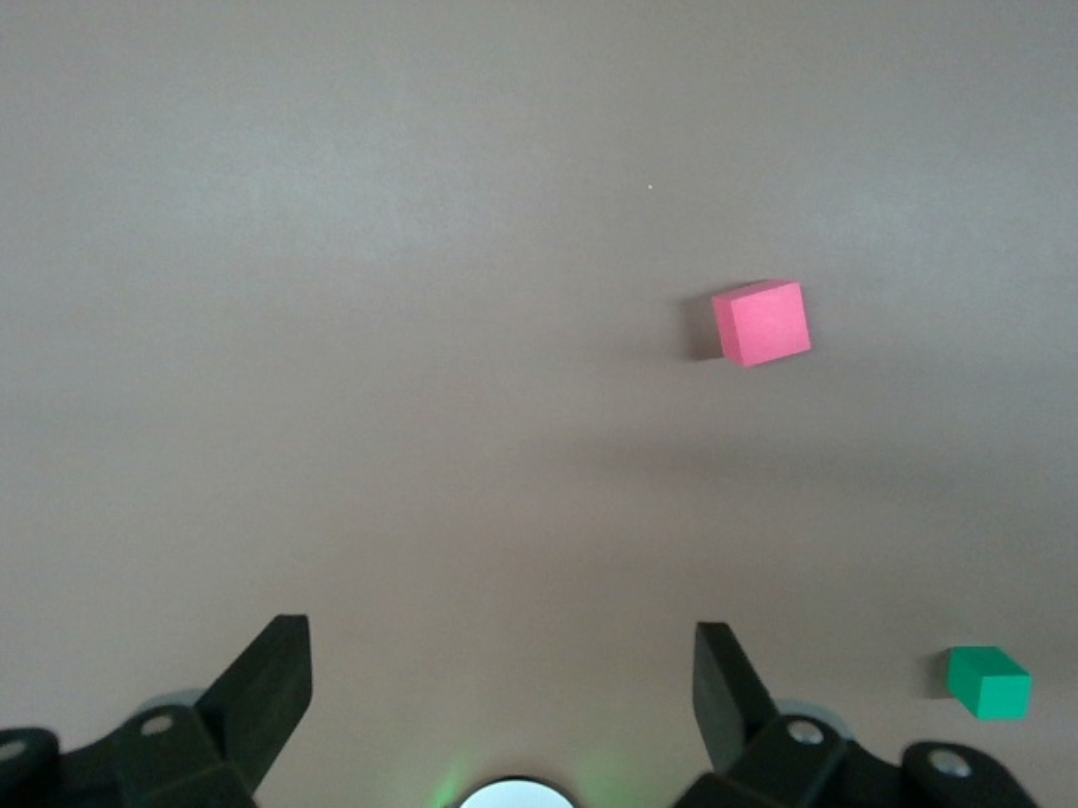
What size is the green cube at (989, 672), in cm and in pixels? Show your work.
True size ≈ 7.1 cm
Edge pixels: (989, 647), (989, 719)
Apparent size = 719 - 647 = 72 px
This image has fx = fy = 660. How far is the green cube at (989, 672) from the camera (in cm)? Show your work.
Depth = focal length × true size / apparent size = 660 × 7.1 / 72 = 65.1 cm
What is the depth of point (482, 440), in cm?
63.4
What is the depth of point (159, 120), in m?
0.567
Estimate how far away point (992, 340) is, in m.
0.615
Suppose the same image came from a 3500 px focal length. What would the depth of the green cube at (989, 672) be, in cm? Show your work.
Depth = focal length × true size / apparent size = 3500 × 7.1 / 72 = 345.1 cm
